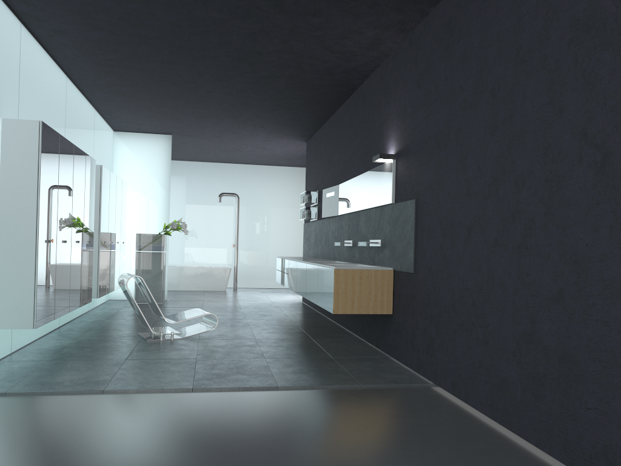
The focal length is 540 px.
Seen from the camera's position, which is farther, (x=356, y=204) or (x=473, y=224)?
(x=356, y=204)

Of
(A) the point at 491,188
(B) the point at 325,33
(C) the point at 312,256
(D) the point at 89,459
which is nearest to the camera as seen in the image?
(D) the point at 89,459

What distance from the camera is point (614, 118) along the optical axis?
299 cm

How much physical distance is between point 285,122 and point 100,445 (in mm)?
8207

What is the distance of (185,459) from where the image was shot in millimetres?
3316

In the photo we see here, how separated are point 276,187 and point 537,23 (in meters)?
13.1

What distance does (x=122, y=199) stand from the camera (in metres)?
11.0

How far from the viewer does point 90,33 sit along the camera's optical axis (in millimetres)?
6434

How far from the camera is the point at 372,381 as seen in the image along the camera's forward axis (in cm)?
532

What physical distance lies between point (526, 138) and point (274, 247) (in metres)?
13.0

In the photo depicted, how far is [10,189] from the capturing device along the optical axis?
566 cm

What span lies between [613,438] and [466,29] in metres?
3.51

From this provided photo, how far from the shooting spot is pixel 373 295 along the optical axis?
642cm

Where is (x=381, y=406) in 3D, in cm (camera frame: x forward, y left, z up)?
(452, -59, -136)

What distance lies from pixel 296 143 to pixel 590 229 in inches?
404

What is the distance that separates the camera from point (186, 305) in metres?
11.4

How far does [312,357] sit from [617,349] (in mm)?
3900

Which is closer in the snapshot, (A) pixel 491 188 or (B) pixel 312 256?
(A) pixel 491 188

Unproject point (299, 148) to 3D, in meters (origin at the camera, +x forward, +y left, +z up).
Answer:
(13.64, 0.28, 2.43)

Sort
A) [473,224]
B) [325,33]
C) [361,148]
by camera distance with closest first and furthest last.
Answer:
1. [473,224]
2. [325,33]
3. [361,148]

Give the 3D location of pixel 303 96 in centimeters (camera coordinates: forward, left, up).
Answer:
(889, 12, 244)

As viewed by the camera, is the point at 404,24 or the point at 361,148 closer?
the point at 404,24

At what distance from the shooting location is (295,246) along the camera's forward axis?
655 inches
